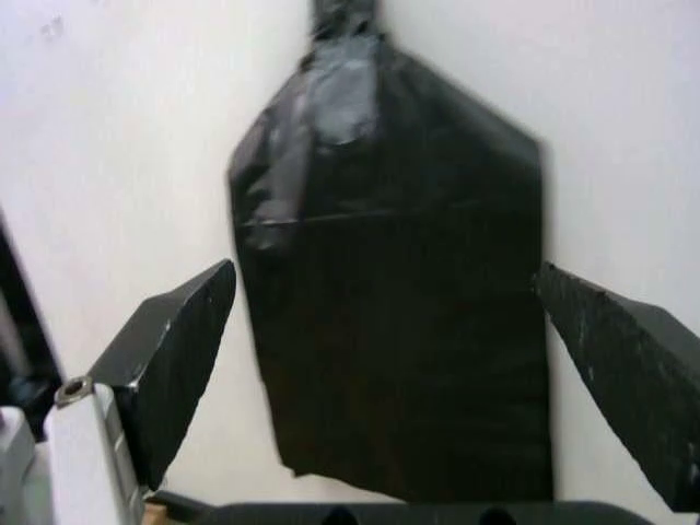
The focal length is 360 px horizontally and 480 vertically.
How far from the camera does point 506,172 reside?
278 millimetres

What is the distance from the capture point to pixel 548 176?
0.315 m

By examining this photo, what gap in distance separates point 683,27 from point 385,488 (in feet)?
1.365

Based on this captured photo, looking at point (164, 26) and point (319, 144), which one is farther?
point (164, 26)

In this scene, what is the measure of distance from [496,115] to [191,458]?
0.649m

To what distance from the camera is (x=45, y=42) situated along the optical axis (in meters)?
0.511

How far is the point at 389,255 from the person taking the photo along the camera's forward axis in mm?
330

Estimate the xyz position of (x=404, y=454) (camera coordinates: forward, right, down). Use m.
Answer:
(0.399, 0.064, 0.159)

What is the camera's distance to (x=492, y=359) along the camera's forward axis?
0.324 meters

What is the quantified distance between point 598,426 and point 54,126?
2.591 ft

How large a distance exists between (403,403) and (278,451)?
0.592 ft

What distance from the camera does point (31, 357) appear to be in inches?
42.07

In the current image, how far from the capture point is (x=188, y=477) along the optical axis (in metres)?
0.672

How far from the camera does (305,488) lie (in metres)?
0.547

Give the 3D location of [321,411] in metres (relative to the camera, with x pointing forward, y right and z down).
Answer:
(0.430, -0.031, 0.133)

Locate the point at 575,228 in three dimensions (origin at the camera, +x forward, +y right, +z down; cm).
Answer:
(31.6, 20.4, -2.5)

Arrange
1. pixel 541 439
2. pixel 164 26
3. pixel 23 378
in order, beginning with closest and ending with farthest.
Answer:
pixel 541 439
pixel 164 26
pixel 23 378

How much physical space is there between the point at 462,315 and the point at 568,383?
0.130m

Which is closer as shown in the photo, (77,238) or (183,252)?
(183,252)

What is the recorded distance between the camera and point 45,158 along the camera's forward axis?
0.584 meters

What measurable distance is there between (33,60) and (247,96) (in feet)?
1.267

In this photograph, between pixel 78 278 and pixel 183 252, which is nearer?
pixel 183 252

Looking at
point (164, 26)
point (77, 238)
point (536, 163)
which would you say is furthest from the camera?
point (77, 238)
